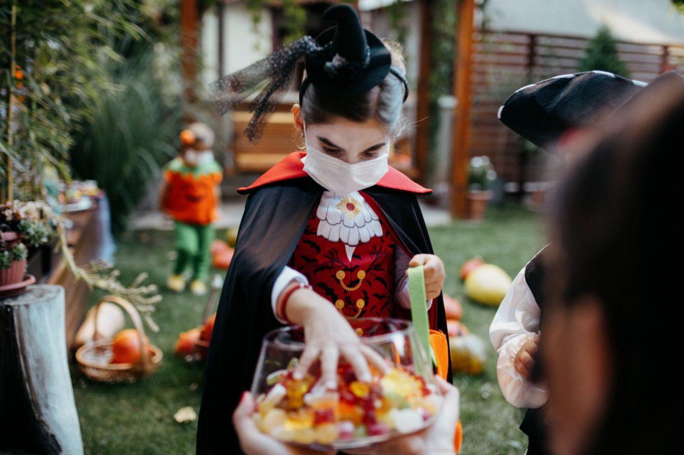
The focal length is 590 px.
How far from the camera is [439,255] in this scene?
648 centimetres

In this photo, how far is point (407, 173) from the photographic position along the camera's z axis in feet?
30.0

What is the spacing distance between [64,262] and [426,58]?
756cm

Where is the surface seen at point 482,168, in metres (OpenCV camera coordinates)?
(2.12, -0.89, 8.92)

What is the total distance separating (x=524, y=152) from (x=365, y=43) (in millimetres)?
9749

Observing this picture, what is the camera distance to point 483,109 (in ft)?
34.4

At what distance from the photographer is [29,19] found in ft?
8.58

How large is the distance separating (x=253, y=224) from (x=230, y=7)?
10327 mm

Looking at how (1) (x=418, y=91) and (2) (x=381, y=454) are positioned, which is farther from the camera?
(1) (x=418, y=91)

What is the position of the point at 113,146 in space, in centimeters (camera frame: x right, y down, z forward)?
(-248, -88, 640)

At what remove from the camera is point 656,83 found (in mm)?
1090

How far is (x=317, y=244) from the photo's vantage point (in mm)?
1659

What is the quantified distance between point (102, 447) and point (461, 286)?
11.7 ft

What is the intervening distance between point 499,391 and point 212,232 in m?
3.00

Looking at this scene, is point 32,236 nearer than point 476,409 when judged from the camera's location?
Yes

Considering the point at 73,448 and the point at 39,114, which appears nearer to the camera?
the point at 73,448

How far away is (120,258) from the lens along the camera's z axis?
6.12 meters

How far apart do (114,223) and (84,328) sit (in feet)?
10.7

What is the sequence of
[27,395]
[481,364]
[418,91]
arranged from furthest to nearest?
[418,91]
[481,364]
[27,395]

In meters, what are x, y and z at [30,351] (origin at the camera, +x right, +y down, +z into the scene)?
(-1.24, 0.49, 2.35)

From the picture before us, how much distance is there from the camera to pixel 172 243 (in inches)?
272

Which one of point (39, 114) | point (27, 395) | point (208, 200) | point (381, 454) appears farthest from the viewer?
point (208, 200)

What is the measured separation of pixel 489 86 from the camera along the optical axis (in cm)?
1017
